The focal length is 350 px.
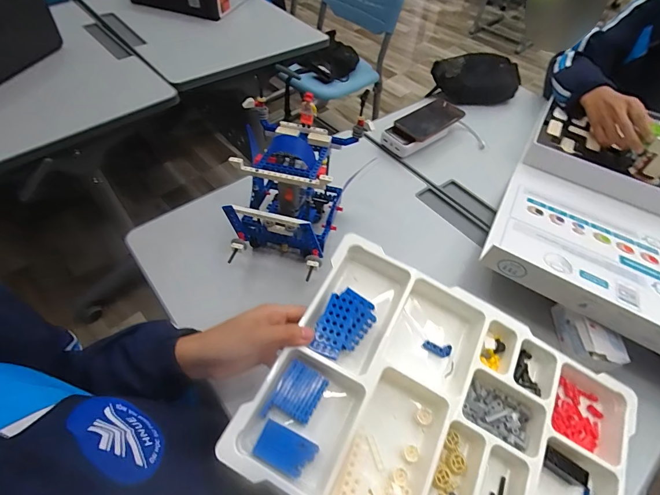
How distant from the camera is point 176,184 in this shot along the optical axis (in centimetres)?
152.7

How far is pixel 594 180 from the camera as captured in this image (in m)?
0.661

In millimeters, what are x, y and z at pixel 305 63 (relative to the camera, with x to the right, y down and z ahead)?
(-97, -706, 1340)

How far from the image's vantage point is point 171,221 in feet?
1.901

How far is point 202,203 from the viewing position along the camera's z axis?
0.596 meters

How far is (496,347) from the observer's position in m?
0.399

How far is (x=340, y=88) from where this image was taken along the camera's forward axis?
144.4 cm

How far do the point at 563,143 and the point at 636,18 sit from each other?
0.437 metres

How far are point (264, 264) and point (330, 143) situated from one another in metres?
0.208

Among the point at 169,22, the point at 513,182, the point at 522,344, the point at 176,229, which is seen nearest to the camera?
the point at 522,344

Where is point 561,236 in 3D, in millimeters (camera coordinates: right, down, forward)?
(368, -18, 558)

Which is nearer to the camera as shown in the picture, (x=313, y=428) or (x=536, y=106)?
(x=313, y=428)

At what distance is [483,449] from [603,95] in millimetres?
680

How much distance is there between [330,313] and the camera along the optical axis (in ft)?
1.274

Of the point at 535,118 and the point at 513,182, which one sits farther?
the point at 535,118

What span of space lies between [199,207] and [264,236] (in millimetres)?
143

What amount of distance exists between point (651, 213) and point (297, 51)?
906 mm

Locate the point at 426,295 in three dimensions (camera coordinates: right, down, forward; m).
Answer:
(0.118, 0.058, 0.429)

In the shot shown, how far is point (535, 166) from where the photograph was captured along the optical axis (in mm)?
690

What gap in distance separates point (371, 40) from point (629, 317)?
8.122 ft

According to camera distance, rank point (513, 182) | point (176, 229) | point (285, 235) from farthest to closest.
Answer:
point (513, 182)
point (176, 229)
point (285, 235)

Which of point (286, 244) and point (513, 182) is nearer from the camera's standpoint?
point (286, 244)

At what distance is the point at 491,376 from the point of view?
0.372 metres
